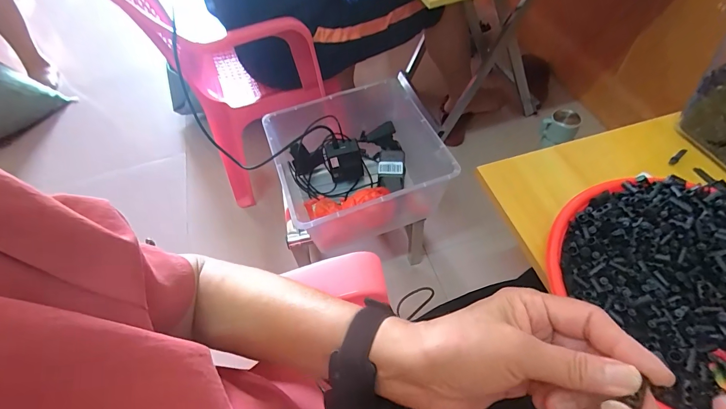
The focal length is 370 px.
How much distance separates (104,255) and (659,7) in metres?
1.263

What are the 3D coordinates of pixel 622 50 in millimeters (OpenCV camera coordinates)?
(755, -448, 1081)

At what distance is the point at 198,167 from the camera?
1.212 m

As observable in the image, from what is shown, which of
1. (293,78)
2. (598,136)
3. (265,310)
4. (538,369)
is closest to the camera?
(538,369)

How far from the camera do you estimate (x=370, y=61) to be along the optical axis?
4.572 ft

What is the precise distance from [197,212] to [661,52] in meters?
1.459

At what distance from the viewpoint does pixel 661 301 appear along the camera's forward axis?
31.9 cm

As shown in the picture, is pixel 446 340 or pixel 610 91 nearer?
pixel 446 340

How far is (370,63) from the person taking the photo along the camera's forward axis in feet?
4.604

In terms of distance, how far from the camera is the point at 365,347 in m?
0.236

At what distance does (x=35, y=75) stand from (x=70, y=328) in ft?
5.857

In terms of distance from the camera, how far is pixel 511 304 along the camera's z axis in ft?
0.739

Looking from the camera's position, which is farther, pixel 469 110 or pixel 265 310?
pixel 469 110

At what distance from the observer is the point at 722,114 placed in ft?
1.356

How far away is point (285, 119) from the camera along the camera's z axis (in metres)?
0.786

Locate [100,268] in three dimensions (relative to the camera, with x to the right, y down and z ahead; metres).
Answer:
(-0.156, 0.038, 0.221)

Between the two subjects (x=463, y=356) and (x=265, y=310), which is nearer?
(x=463, y=356)

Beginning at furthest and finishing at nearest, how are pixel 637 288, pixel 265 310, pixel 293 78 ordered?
pixel 293 78 → pixel 637 288 → pixel 265 310

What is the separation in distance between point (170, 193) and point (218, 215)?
19.4 centimetres

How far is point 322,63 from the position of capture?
0.875 m

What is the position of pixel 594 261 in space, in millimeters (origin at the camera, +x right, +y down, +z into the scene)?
(211, 52, 338)

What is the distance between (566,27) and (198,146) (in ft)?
4.105

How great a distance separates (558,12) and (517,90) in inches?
9.69
